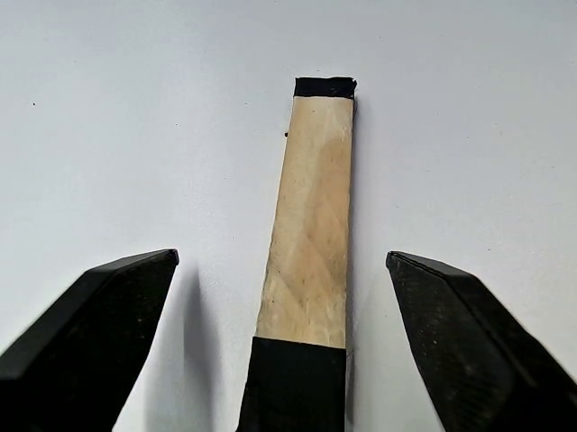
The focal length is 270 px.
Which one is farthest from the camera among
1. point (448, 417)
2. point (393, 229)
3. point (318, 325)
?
point (393, 229)

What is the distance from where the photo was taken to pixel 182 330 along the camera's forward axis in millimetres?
104

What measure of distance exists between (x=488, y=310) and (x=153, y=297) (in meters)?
0.086

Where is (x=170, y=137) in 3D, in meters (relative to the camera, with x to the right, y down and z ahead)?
(-0.059, -0.050, 0.138)

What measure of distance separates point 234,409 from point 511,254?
12.4 cm

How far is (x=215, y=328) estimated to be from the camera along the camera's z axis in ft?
0.342

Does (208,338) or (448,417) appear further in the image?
(208,338)

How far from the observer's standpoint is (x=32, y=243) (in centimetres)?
12.0

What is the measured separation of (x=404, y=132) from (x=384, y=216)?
47 mm

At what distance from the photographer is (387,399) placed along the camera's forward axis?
0.095m

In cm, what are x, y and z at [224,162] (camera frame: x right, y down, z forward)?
(-3.1, -3.5, 13.1)

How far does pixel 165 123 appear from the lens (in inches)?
5.56

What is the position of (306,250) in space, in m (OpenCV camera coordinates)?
(0.006, 0.005, 0.098)

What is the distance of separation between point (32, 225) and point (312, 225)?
0.415 ft

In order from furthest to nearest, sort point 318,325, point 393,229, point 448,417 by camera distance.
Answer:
point 393,229 > point 318,325 > point 448,417

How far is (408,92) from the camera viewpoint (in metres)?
0.143

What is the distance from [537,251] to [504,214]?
19mm

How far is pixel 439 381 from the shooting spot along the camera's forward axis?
0.228 feet

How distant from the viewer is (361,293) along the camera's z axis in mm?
110

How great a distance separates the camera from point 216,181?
0.419 feet

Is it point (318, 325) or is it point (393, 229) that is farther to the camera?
point (393, 229)

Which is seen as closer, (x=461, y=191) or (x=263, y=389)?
(x=263, y=389)

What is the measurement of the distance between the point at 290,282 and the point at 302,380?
1.18 inches
